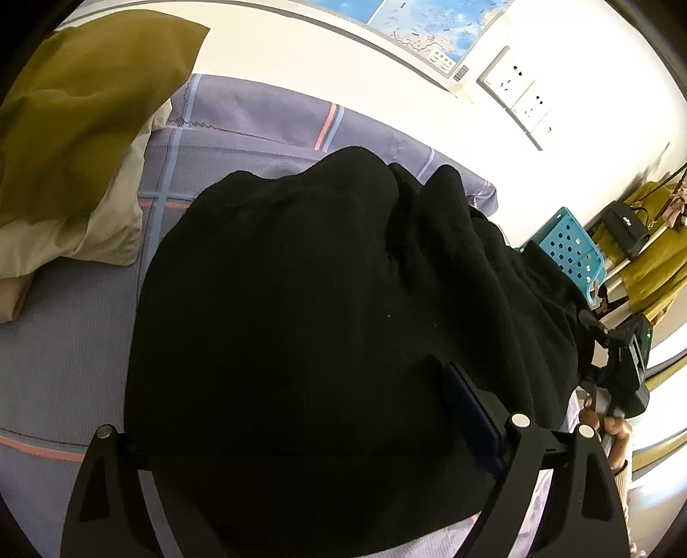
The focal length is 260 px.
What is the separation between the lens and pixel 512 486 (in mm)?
41

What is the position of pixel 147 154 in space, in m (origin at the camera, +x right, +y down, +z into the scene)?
(-0.151, -0.107, 0.139)

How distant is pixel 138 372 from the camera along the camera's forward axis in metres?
0.070

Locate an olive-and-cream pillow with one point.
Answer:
[73, 142]

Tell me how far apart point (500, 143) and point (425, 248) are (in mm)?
398

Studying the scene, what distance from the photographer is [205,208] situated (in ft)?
0.374

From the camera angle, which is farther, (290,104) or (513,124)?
(513,124)

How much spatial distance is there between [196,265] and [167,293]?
17 mm

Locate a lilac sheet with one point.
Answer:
[65, 344]

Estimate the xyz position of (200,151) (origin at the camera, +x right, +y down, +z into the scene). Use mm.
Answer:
(-114, -114, 165)

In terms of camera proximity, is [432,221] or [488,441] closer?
[488,441]

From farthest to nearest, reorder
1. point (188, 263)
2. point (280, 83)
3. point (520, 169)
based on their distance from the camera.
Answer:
point (520, 169) > point (280, 83) > point (188, 263)

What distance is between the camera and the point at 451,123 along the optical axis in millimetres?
317

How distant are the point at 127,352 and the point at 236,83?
277 millimetres

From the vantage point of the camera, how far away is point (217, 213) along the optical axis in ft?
0.375

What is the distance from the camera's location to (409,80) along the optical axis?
0.249 m

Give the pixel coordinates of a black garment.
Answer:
[326,309]

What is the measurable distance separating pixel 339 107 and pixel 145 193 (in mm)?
247

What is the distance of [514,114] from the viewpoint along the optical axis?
29.8cm

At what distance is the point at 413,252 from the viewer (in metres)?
0.147
